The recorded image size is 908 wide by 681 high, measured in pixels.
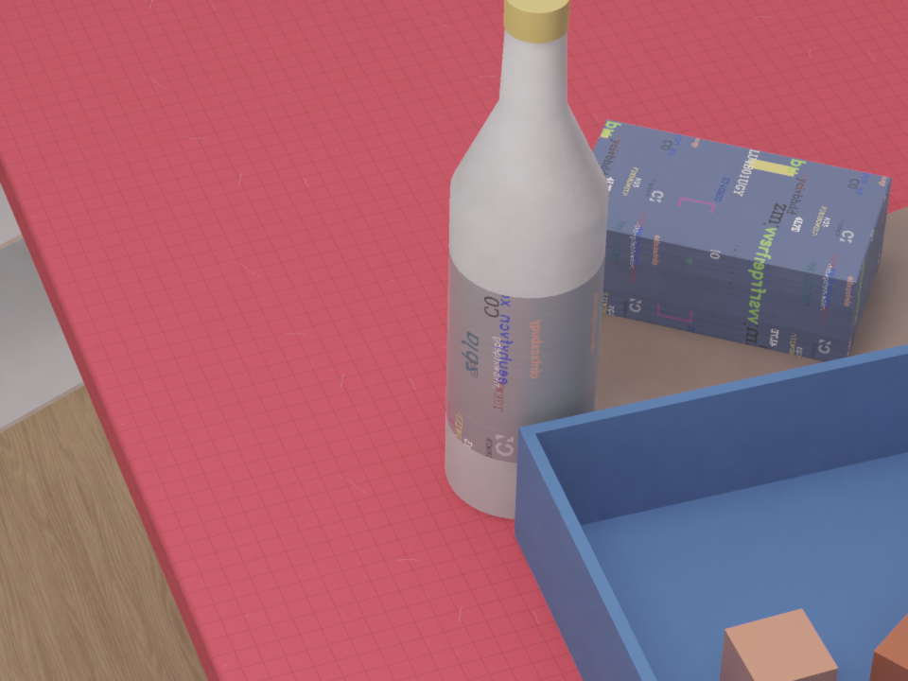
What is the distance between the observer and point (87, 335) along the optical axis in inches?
67.61

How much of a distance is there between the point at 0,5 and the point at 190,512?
455 millimetres

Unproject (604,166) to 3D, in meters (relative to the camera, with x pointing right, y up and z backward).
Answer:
(0.082, 0.095, -1.731)

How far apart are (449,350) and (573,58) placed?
0.381m

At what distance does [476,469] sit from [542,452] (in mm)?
67

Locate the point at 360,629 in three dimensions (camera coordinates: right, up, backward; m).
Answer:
(-0.046, -0.142, -1.561)

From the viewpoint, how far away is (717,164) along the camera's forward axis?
1735 millimetres

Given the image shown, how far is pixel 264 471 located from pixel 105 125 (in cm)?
30.5

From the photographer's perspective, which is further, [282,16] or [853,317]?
[282,16]

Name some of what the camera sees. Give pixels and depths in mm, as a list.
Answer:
- bottle (522, 265): 1502 mm

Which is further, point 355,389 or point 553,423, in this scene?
point 355,389

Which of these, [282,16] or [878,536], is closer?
[878,536]

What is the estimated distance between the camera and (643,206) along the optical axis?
1707mm

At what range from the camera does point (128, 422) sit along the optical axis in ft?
5.471

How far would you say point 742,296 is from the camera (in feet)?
5.560

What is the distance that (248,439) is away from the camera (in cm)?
165.9

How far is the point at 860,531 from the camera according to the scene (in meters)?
1.610

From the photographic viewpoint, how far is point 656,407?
157.0 centimetres
